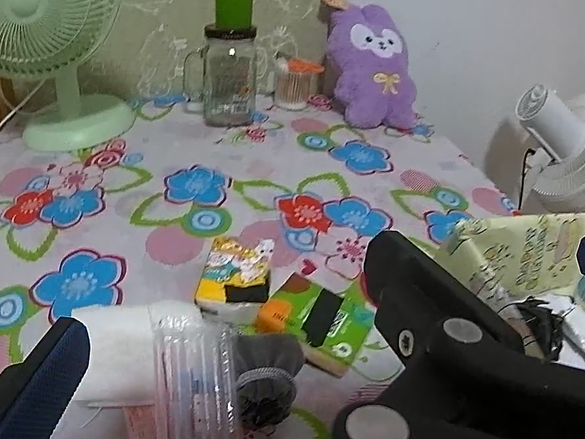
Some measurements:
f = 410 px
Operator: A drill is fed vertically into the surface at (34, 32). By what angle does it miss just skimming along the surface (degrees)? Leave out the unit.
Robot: 12
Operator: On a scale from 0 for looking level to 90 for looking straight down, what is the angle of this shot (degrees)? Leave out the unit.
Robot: 37
